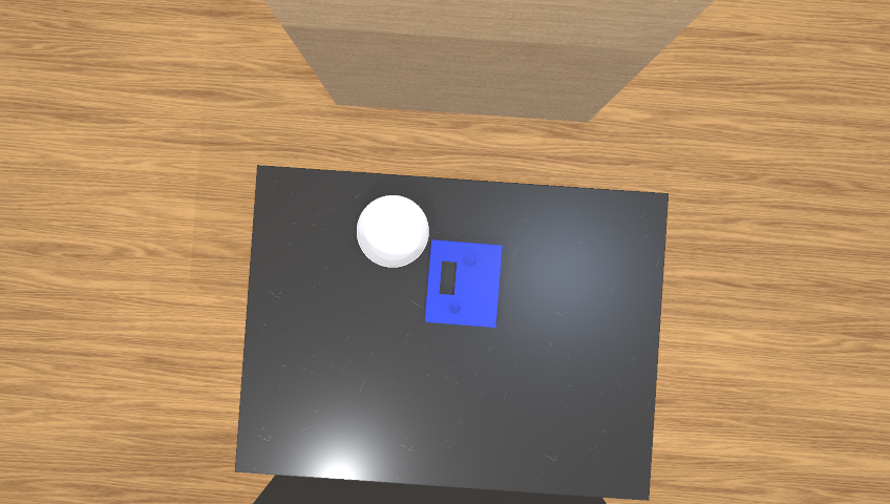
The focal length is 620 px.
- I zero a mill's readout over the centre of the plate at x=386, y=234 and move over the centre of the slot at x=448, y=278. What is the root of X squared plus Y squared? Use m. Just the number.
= 0.135
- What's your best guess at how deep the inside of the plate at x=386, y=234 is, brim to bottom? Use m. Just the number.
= 0.012
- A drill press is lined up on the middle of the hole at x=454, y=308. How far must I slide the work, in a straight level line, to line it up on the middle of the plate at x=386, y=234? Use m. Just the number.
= 0.184
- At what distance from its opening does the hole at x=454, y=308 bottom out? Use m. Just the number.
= 0.007
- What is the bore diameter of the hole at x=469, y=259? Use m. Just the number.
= 0.025
